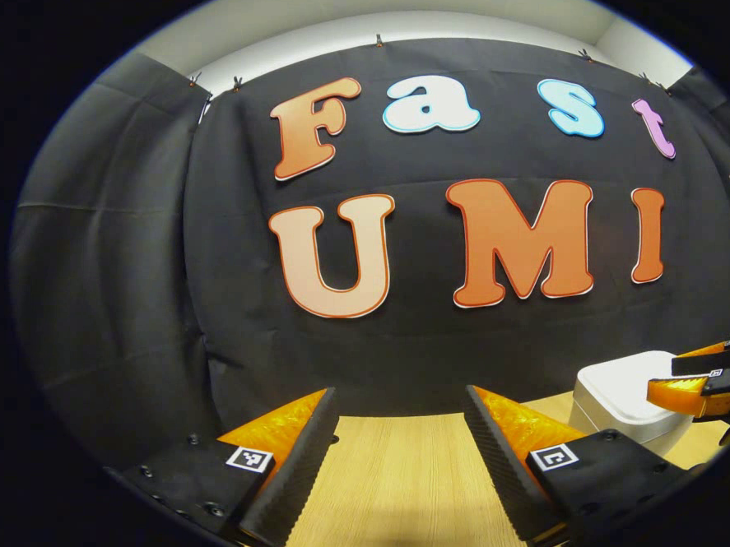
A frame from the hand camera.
<question>Which is more close to camera, pixel (460, 436) or pixel (542, 170)?</question>
<answer>Pixel (542, 170).</answer>
<question>Depth of pixel (369, 238) from the viewer (millimetres)?</question>
<answer>Around 559 mm.</answer>
<question>What's the depth of pixel (416, 80) in this frame (millimetres)?</question>
<answer>Around 511 mm.</answer>
<question>What's the distance to pixel (269, 264) from the camera position (millimetres)?</question>
<answer>Around 637 mm.</answer>
<question>What depth would a depth sensor at the camera report for pixel (197, 147) (millimetres)?</question>
<answer>Around 629 mm.</answer>
<question>How far does the camera sit from pixel (269, 308) (millimetres)?</question>
<answer>Around 642 mm.</answer>
<question>how far is it pixel (197, 147) to pixel (460, 436)
Report lengths in millimetres.</question>
<answer>Around 1239 mm.</answer>
<question>For the log: distance between pixel (269, 308) and pixel (269, 264) (millimetres)?</question>
<answer>Around 125 mm.</answer>
